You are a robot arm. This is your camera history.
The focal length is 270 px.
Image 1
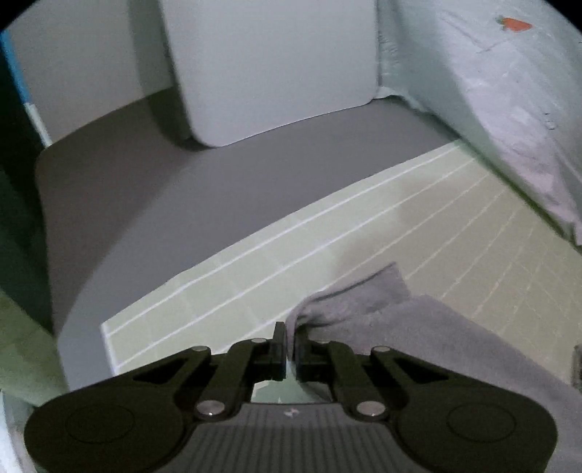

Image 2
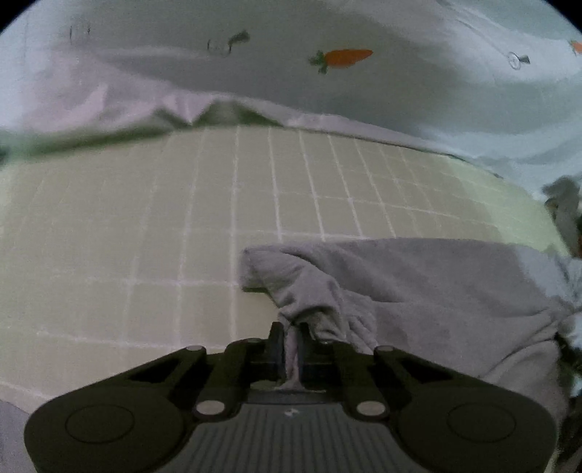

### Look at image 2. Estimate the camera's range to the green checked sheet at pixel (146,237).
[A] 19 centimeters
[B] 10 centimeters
A

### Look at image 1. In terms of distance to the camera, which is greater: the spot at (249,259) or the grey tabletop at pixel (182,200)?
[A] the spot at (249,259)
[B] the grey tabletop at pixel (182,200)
B

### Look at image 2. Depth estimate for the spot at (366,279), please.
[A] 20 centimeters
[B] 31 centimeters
A

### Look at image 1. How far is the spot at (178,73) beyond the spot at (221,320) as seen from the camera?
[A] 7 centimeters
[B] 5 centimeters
A

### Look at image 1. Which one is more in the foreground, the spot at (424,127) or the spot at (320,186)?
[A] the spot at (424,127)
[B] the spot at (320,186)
B

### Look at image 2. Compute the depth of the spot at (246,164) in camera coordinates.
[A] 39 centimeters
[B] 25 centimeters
B

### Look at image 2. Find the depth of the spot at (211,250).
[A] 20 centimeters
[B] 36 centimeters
A

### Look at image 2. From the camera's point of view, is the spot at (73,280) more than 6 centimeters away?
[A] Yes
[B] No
A

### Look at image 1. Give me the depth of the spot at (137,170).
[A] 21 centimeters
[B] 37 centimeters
B

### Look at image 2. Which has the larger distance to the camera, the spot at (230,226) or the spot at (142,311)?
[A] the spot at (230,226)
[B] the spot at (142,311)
A

